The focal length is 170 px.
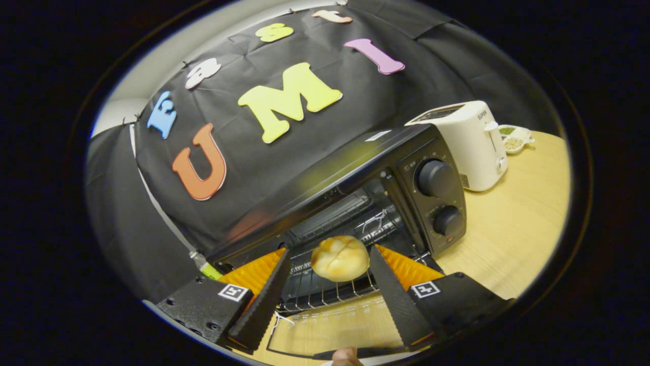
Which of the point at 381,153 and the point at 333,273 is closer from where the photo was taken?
the point at 381,153

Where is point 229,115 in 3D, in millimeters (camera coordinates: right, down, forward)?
(-407, -351, 529)

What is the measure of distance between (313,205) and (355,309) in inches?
7.57

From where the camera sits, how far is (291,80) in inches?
20.27

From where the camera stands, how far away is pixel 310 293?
21.0 cm

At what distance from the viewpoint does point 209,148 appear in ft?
1.77

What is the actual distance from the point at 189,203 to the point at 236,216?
28.3 cm

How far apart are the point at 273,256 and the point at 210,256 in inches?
4.62

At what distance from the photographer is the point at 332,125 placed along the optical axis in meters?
0.53

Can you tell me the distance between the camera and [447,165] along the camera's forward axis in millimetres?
107

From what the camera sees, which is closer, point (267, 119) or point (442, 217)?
point (442, 217)

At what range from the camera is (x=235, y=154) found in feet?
1.78

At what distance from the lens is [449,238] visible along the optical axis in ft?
0.49

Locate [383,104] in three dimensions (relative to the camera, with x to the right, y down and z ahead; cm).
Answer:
(19.9, -35.4, 51.0)

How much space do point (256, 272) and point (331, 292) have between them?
0.15 meters

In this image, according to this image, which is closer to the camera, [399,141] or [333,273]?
[399,141]

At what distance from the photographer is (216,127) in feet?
1.74

